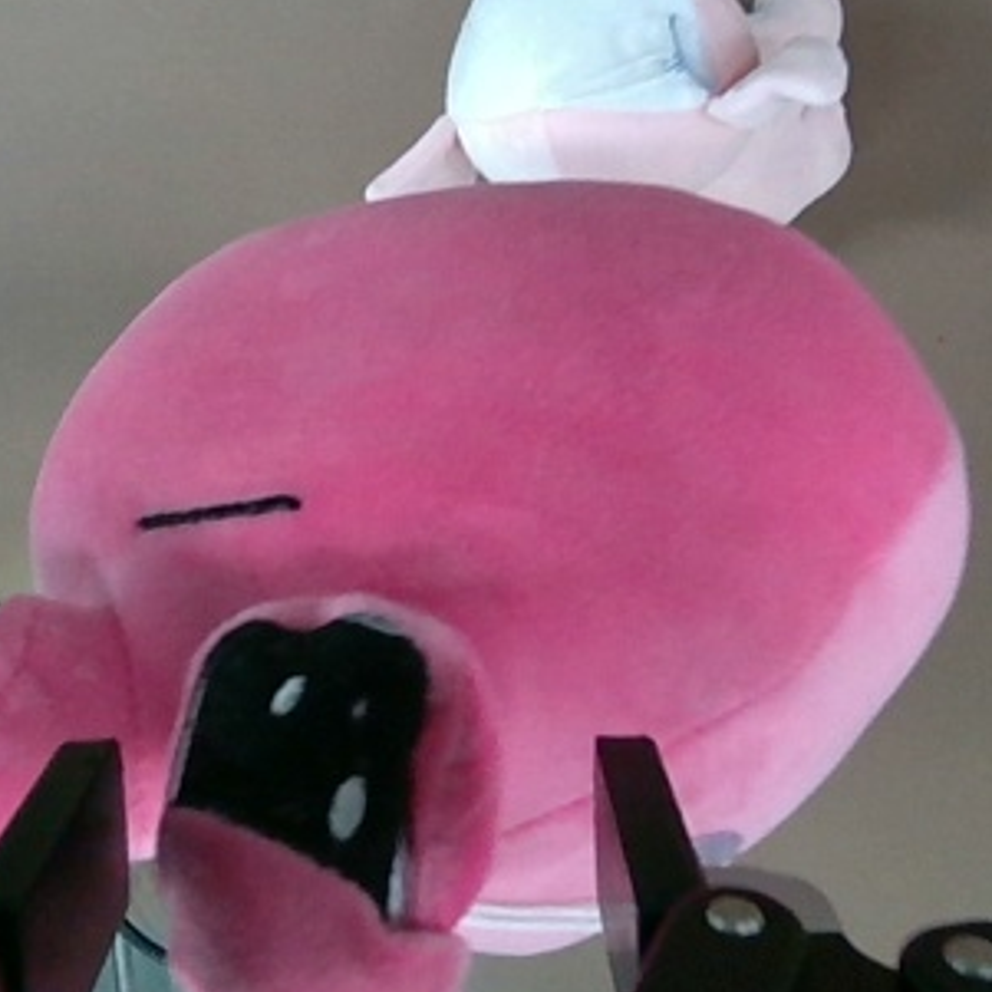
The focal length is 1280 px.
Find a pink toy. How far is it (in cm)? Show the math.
Pixel: (443, 489)
Opposite edges: (187, 987), (712, 204)
Span in pixels = sqrt((712 - 187)^2 + (987 - 204)^2) = 943 px
Physical span: about 14.3 cm
Distance = focal length * physical span / span in pixels = 1280 * 14.3 / 943 = 19.4 cm
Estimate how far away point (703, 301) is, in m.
0.20
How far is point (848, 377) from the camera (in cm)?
21.0
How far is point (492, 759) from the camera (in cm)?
17.0
